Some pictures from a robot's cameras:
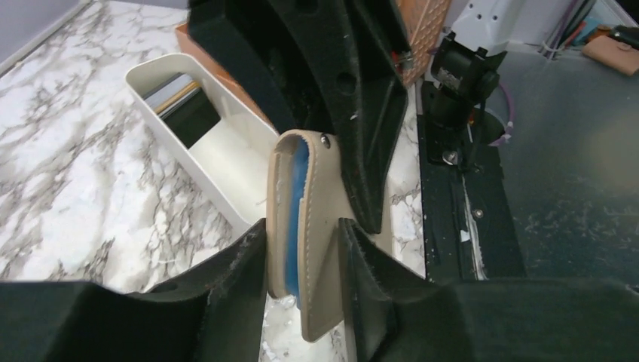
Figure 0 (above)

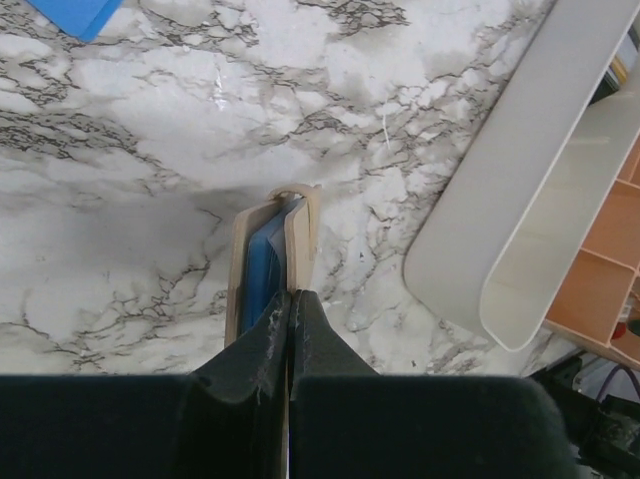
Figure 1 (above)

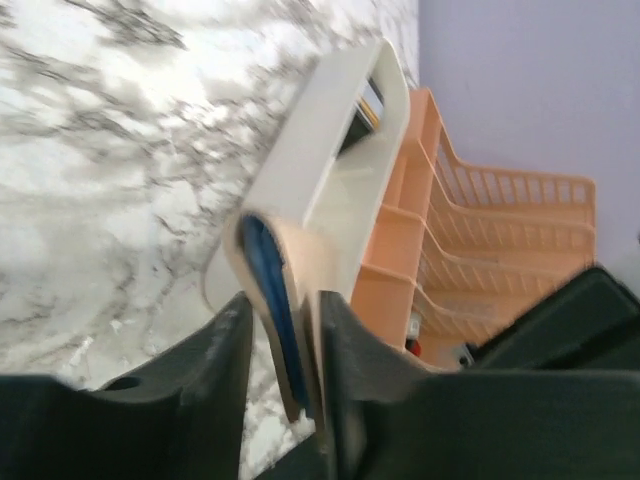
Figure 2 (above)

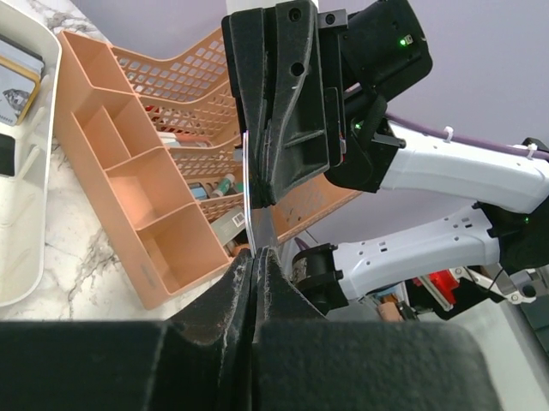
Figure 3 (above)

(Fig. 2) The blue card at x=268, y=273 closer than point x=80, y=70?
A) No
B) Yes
B
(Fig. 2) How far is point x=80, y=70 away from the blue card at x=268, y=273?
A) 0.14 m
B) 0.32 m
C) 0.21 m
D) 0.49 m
C
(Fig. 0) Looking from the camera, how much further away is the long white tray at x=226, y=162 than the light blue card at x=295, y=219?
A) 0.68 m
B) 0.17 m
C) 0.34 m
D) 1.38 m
C
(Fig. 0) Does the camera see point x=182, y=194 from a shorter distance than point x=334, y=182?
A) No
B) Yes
A
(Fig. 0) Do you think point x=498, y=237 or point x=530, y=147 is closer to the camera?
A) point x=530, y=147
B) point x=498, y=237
B
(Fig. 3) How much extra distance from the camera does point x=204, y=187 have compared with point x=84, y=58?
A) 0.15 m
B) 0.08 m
A
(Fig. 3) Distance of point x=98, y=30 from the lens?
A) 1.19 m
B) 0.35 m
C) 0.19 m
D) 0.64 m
D
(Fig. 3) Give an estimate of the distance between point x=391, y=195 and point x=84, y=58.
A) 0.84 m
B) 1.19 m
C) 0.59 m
C
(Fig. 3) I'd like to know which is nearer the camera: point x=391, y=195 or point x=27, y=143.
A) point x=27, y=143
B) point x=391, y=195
A
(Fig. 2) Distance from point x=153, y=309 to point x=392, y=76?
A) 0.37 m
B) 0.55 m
A
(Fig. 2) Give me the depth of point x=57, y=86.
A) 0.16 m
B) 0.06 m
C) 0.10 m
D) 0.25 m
D
